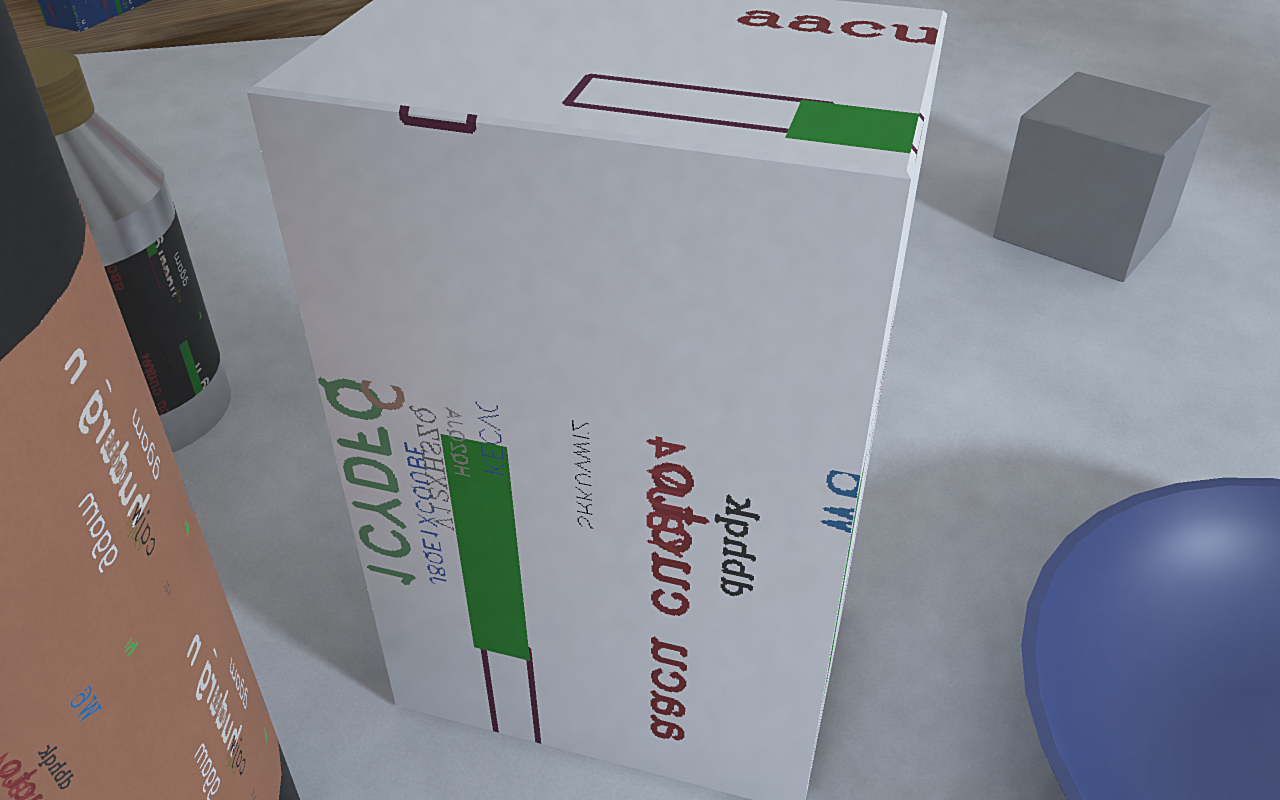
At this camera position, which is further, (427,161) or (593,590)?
(593,590)

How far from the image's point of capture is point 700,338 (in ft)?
0.556

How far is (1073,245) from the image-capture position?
41.5 cm

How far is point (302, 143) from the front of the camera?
0.169 metres

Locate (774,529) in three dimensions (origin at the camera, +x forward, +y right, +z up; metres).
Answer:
(0.190, 0.024, -0.023)

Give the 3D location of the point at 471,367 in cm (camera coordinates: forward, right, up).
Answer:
(18.8, -2.9, 0.6)

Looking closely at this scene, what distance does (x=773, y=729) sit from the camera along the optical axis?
22.6 cm

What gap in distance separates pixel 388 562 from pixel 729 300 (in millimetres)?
106

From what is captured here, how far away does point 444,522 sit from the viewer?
21.6cm

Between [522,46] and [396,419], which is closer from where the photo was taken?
[522,46]

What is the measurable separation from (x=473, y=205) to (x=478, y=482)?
6.0 centimetres

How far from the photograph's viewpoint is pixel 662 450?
187mm

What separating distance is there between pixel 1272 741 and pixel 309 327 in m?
0.233

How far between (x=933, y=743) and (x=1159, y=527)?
0.082 m

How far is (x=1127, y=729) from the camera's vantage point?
0.827 ft

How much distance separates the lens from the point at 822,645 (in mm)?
206

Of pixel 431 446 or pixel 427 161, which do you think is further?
pixel 431 446
